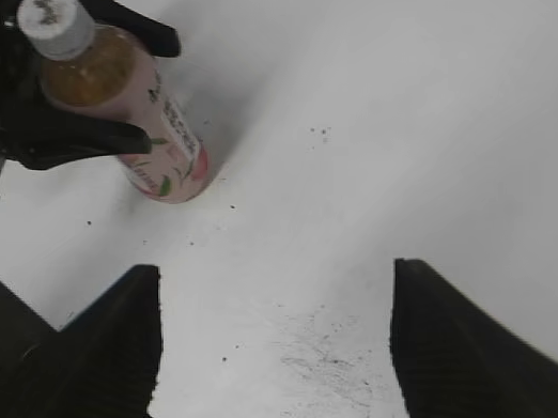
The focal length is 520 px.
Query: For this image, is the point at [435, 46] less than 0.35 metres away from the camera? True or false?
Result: False.
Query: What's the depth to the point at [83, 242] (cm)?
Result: The range from the camera to the point at [83, 242] is 44.0 centimetres.
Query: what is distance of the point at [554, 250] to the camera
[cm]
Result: From where the picture was taken, the point at [554, 250] is about 39.9 centimetres away.
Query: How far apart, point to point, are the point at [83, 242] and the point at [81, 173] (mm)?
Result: As the crow flies, the point at [83, 242] to the point at [81, 173] is 60 millimetres.
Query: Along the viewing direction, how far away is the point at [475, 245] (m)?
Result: The estimated depth of the point at [475, 245] from the camera is 0.406 metres.
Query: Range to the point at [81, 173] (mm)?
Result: Measured from the camera, the point at [81, 173] is 455 millimetres away.
